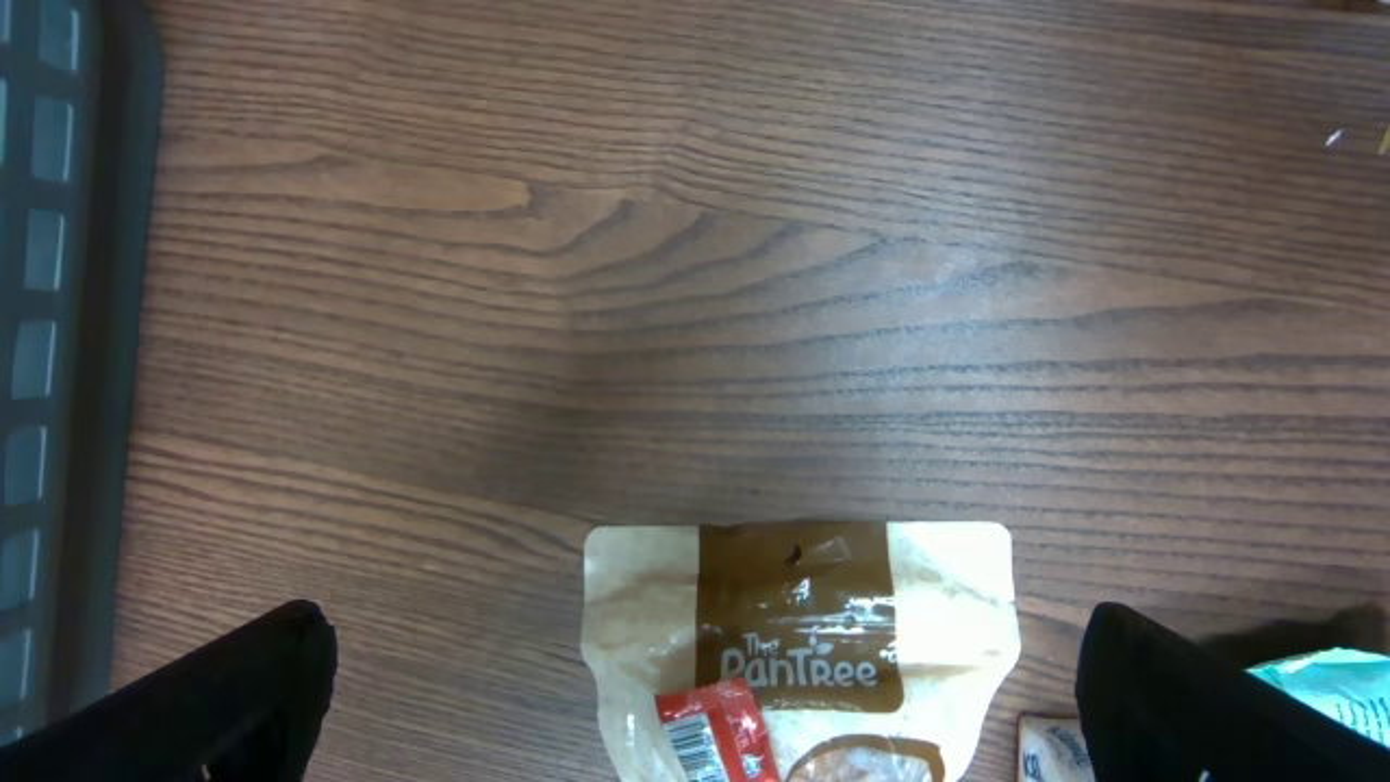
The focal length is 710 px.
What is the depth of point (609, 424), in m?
0.269
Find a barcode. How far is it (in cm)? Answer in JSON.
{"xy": [687, 730], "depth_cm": 23.8}
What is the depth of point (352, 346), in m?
0.278
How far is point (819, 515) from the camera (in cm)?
26.2
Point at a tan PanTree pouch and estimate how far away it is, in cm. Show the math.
Pixel: (852, 611)
Edges: (583, 651), (1017, 651)
Size in the image = 1017 - 583 = 434 px
True size ≈ 15.5 cm
Distance = focal length · true size / size in the image = 710 · 15.5 / 434 = 25.4 cm
